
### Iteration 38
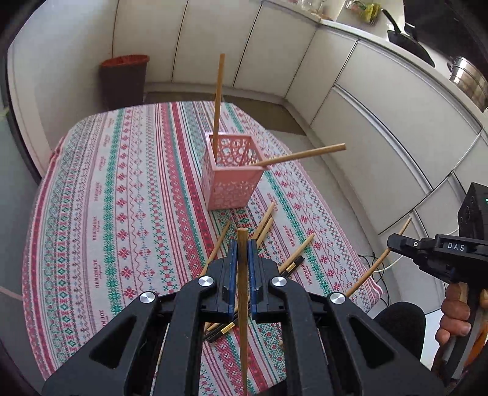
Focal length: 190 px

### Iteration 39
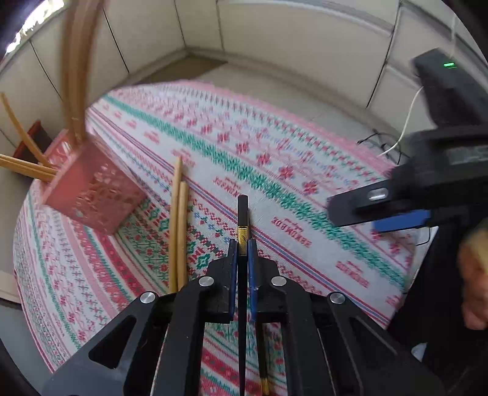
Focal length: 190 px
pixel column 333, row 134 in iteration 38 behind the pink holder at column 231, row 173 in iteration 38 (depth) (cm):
64.2
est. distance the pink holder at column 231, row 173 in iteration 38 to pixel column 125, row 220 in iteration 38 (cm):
17.6
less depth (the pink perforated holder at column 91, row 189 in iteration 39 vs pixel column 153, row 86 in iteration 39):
pink perforated holder at column 91, row 189 in iteration 39
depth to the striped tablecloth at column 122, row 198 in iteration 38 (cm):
26.2
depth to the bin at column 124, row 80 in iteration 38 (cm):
60.9
